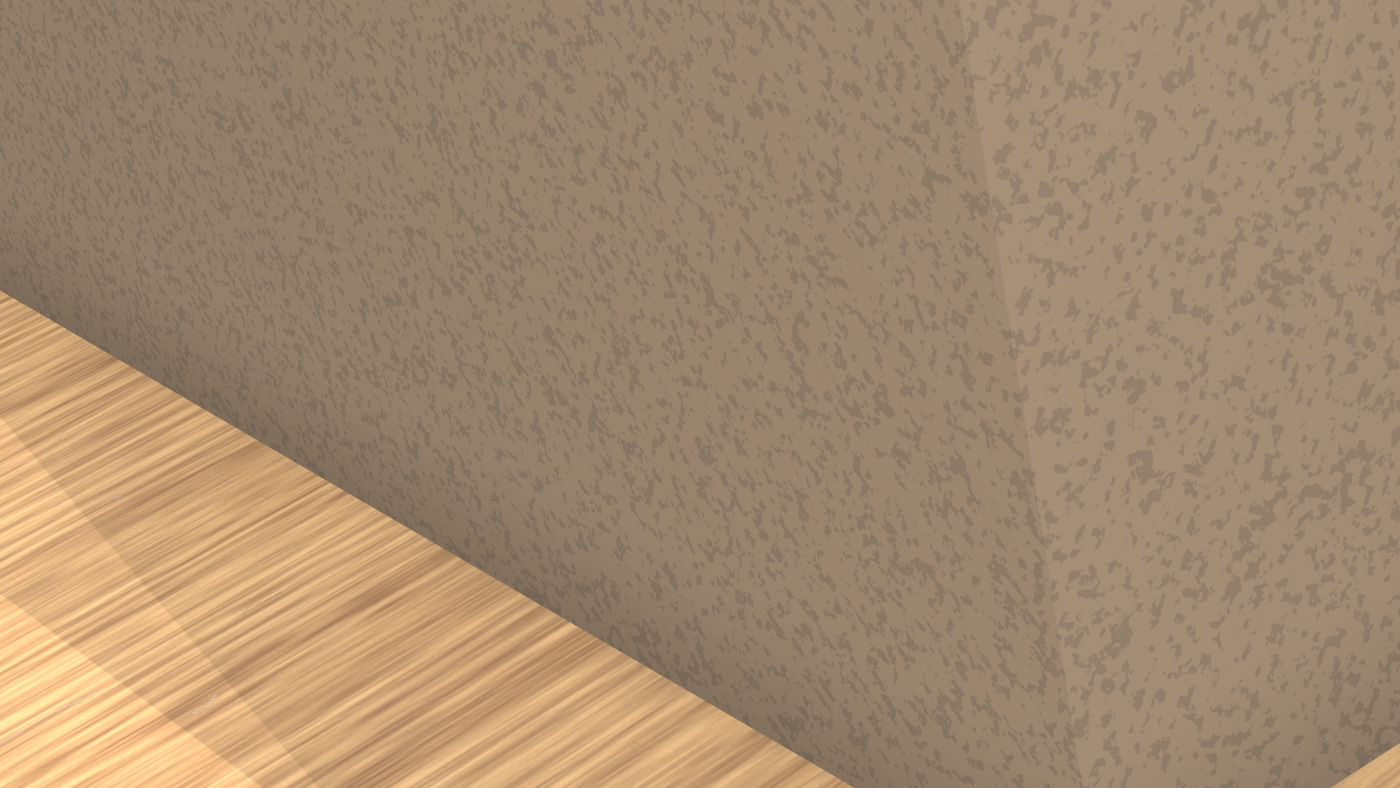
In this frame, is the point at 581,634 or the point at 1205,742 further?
the point at 581,634

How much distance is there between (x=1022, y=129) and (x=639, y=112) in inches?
3.92

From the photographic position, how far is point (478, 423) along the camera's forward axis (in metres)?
0.719

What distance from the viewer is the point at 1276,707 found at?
606mm

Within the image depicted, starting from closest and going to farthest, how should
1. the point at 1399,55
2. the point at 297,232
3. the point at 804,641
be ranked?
the point at 1399,55
the point at 804,641
the point at 297,232

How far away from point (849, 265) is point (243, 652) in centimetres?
22.3

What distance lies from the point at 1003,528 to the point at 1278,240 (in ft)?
0.221

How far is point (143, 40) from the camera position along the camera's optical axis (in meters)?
0.781

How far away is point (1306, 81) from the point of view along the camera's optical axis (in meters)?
0.566

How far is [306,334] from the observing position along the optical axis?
77.4 centimetres

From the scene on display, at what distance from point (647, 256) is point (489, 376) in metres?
0.086

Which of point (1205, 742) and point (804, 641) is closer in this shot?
point (1205, 742)

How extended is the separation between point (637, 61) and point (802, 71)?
0.051 meters

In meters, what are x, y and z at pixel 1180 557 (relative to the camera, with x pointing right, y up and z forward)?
(0.082, -0.028, 0.580)

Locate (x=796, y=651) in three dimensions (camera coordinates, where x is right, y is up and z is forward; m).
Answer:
(0.018, -0.049, 0.645)

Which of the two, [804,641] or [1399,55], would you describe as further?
[804,641]

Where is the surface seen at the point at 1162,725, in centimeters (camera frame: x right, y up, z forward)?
(8.0, -5.7, 58.9)

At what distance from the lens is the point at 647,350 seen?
64.4 centimetres

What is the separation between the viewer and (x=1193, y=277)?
562 mm

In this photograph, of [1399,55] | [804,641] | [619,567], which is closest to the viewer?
[1399,55]

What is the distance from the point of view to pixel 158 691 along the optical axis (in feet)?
2.403

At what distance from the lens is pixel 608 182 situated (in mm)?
629

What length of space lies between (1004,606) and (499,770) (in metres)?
0.144
